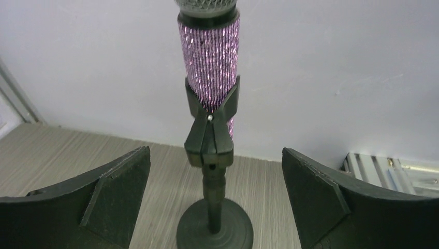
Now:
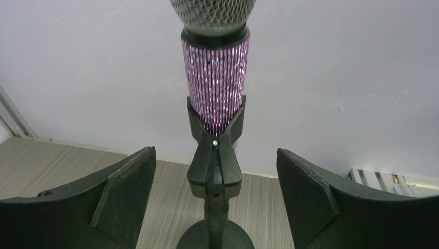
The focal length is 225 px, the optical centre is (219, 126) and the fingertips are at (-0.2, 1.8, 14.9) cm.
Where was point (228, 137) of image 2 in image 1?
[222, 113]
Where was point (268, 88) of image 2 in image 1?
[265, 73]
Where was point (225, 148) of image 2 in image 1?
[219, 123]
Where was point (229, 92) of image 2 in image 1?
[222, 70]
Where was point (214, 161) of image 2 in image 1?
[209, 134]
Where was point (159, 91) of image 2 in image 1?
[160, 77]
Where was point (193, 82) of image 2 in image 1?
[189, 62]
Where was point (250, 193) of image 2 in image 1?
[249, 174]
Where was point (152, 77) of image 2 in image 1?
[154, 63]
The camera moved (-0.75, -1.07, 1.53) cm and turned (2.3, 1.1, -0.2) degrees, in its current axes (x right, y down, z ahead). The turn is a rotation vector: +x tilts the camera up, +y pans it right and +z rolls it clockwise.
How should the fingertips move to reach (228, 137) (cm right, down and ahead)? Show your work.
Same point in image 1: (222, 113)
Lens distortion: small
Corrected for the turn = (222, 113) rotated by (-2.3, -1.1, 0.2) degrees = (218, 122)
Parallax in y = 122 - 137 = -15 px
Pixels from centre = 122 - 126 = -4 px
Depth = (focal length × move down - pixels from centre × move ahead) / parallax = (225 × (-1.07) - (-4) × 1.53) / (-15) = (-240.75 - (-6.12)) / (-15) = -234.63 / (-15) = 15.6 cm
Right of the camera = (x - centre x) × depth / focal length = (228 - 219) × 15.6 / 225 = 0.6 cm
Down from the camera = (y - centre y) × depth / focal length = (137 - 126) × 15.6 / 225 = 0.8 cm
From the fingertips = (right, down, depth) - fingertips = (0.6, 0.8, 15.6) - (-0.2, 1.8, 14.9) = (0.8, -1.0, 0.7) cm
Between the fingers? maybe
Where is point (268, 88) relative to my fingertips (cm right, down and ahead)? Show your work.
Same point in image 1: (265, 73)
Lens distortion: small
Corrected for the turn = (265, 73) rotated by (-2.3, -1.1, 0.2) degrees = (260, 83)
Parallax in x = 260 - 268 = -8 px, too small to triangulate
Estimated depth ≈ 34.1 cm
Right of the camera ≈ 7.6 cm
Down from the camera ≈ -5.6 cm
From the fingertips = (right, down, depth) - fingertips = (7.6, -5.6, 34.1) - (-0.2, 1.8, 14.9) = (7.8, -7.4, 19.2) cm
Between the fingers? no
